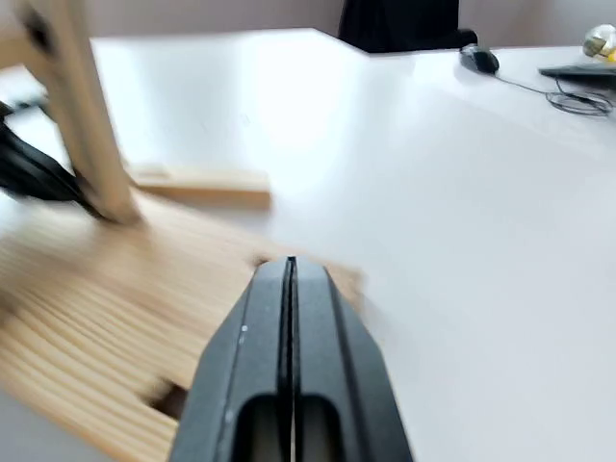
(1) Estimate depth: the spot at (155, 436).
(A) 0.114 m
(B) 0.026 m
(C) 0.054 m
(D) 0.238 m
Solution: (A) 0.114 m
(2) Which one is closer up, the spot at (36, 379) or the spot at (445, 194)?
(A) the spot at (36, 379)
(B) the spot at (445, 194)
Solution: (A) the spot at (36, 379)
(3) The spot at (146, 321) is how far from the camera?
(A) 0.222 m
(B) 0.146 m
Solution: (B) 0.146 m
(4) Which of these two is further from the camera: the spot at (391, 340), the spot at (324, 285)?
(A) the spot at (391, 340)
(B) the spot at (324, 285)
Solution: (A) the spot at (391, 340)
